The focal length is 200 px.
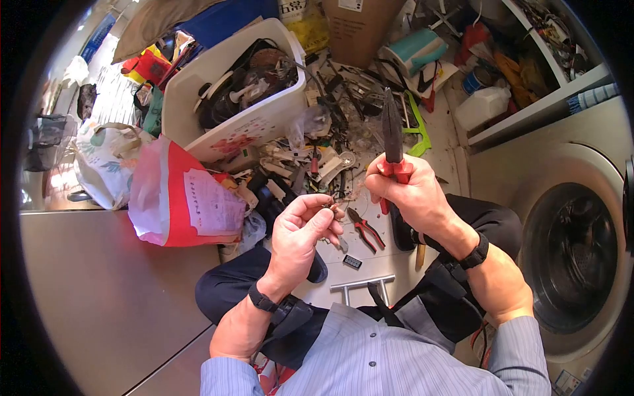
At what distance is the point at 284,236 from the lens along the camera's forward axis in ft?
0.84

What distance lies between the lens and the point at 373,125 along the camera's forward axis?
708 millimetres

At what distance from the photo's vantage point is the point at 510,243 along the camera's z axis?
0.746 feet

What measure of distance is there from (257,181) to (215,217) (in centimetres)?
25.6

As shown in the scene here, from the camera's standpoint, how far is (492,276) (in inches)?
8.30

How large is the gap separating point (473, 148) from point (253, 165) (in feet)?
2.88

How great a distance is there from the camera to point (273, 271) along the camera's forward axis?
0.845ft

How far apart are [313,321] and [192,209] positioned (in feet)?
1.32

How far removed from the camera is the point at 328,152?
726 millimetres

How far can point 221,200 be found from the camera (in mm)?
548

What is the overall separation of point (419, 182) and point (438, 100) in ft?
2.50

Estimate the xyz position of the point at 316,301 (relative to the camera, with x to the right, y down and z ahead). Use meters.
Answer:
(-0.056, 0.403, 0.783)

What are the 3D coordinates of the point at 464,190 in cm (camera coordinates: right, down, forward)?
(53.1, -5.5, 67.9)

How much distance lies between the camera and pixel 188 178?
44.9 cm

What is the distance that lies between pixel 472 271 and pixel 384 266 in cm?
53.3

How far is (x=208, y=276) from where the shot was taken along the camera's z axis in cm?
34.9

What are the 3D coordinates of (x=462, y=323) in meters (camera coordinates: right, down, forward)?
(0.272, 0.245, 0.299)

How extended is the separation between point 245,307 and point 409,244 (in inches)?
24.77

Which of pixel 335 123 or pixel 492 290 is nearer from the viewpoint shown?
pixel 492 290
